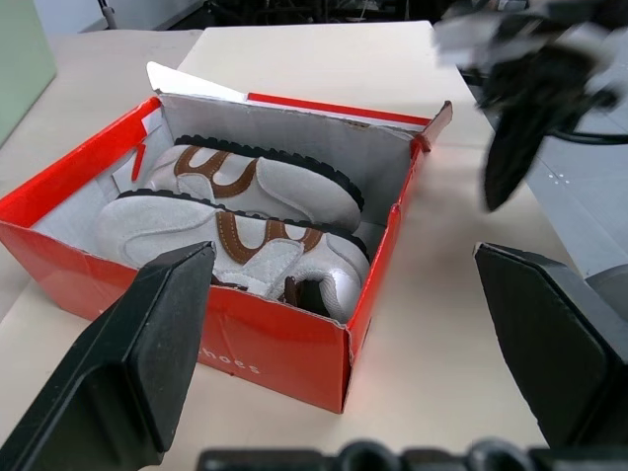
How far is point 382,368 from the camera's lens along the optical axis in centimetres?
21.0

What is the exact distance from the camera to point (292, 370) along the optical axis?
0.590 feet

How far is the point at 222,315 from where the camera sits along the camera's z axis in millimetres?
169

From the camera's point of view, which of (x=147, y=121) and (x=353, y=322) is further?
(x=147, y=121)

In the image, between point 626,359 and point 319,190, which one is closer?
point 626,359

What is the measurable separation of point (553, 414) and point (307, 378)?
0.405 feet

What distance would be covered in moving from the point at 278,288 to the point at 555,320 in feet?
0.432

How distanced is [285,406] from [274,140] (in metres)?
0.171

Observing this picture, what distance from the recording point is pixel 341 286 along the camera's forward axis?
18.8 centimetres

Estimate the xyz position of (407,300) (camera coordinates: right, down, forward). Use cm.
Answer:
(5.7, 4.0, 24.0)

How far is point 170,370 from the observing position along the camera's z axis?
7.1 centimetres

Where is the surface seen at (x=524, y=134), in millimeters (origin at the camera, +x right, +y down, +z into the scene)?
(130, -62, 240)

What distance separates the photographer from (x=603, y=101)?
22.3 centimetres

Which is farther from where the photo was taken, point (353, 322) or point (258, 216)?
point (258, 216)

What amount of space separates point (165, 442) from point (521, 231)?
272 mm

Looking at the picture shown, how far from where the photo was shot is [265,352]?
17.7 cm

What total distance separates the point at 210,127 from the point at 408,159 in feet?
0.474

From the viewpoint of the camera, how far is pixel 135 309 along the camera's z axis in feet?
0.219

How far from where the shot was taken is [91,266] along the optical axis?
0.186 meters

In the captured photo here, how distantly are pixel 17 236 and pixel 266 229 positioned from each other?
0.409ft

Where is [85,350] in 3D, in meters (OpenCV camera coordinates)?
(-0.036, 0.018, 0.060)

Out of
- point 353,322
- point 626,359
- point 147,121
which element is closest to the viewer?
point 626,359

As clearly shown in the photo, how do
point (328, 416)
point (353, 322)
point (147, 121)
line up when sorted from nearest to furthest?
point (353, 322) < point (328, 416) < point (147, 121)
